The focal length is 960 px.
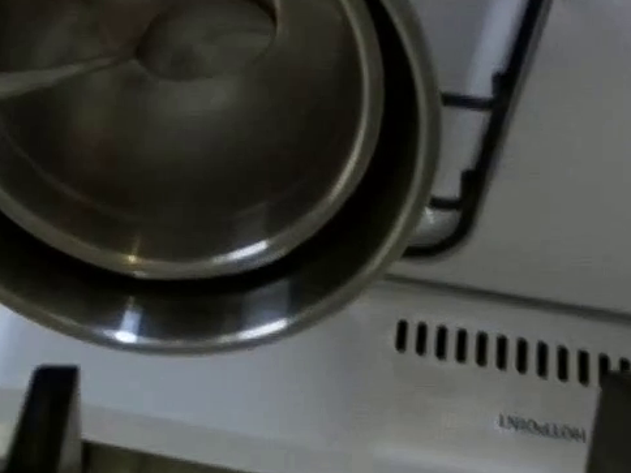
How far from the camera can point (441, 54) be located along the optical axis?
18.55 inches

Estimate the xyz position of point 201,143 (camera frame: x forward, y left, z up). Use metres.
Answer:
(0.423, 0.051, 0.041)

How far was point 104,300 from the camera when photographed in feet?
1.336

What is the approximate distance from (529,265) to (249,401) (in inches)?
6.60

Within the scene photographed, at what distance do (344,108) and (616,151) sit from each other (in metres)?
0.176

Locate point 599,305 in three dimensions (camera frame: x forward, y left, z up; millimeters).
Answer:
(553, -151, -39)

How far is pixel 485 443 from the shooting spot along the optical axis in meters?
0.512

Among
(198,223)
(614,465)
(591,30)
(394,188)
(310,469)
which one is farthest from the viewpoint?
(310,469)

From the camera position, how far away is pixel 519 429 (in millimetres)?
520

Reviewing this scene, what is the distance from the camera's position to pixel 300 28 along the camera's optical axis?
15.68 inches

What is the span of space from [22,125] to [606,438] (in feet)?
0.974

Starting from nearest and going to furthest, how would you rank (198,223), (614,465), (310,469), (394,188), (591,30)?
(614,465) < (394,188) < (198,223) < (591,30) < (310,469)

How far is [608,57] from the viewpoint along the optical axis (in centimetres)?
46.8

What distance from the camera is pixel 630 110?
0.482m

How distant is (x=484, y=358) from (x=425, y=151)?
22.5 centimetres

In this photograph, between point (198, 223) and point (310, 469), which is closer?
point (198, 223)

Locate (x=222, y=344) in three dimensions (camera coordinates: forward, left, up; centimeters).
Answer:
(40.1, 4.0, -4.6)

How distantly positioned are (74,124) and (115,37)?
0.041 meters

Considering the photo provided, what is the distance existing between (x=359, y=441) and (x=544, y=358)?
0.379 ft

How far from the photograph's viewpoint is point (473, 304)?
1.828ft

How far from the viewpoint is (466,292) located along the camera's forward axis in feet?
1.837

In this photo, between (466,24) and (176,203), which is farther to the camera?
(466,24)

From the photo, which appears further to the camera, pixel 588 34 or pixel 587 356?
pixel 587 356
